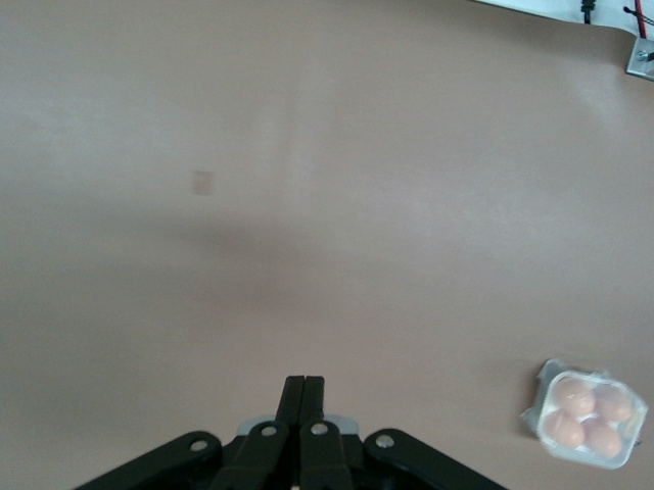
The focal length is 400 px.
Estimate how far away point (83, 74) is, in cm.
47.9
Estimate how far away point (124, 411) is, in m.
0.529
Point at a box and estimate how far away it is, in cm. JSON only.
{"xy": [585, 414], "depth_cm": 48.1}
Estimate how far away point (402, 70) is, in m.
0.476
